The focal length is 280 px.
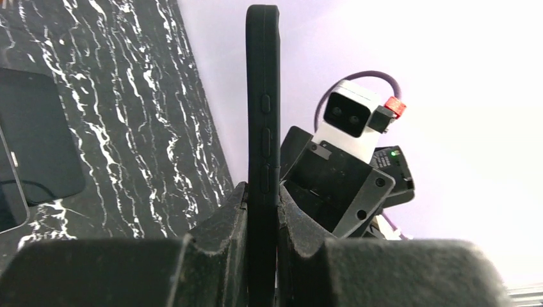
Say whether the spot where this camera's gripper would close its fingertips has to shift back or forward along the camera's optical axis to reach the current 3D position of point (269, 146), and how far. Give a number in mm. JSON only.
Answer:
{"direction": "back", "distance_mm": 44}

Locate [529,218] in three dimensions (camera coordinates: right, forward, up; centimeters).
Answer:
(63.0, 65.6, -14.9)

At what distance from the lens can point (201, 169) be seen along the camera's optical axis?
637mm

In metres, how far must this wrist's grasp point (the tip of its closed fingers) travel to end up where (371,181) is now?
0.123

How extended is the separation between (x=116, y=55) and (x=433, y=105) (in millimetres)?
687

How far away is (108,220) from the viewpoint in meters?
0.368

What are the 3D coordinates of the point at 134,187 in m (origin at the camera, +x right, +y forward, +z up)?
(-0.204, 0.428, -0.049)

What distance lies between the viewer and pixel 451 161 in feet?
2.210

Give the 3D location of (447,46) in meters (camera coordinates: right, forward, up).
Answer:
(0.420, 0.633, 0.255)

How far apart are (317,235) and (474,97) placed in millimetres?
744

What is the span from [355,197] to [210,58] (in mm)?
684

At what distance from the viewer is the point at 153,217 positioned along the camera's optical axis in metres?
0.450

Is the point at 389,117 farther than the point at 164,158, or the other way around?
the point at 164,158

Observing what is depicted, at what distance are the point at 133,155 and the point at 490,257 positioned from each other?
867mm

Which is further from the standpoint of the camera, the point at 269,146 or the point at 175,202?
the point at 175,202

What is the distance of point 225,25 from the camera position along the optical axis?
76.9 cm

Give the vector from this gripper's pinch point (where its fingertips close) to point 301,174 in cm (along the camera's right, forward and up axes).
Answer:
(3.4, 10.6, 0.1)

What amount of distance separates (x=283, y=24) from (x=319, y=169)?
599mm

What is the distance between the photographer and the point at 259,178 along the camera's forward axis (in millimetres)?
106

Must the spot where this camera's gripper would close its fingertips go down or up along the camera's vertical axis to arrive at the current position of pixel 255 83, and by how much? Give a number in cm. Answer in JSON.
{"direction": "up", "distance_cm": 4.4}

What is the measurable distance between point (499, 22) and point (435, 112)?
22.1 centimetres

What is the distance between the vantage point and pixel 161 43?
611mm

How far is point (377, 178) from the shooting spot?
233 millimetres

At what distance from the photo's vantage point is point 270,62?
10.0 cm

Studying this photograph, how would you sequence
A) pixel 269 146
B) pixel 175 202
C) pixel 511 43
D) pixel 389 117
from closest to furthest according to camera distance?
pixel 269 146 → pixel 389 117 → pixel 175 202 → pixel 511 43

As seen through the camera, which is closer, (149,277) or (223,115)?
(149,277)

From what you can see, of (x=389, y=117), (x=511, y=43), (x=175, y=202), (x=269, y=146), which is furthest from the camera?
(x=511, y=43)
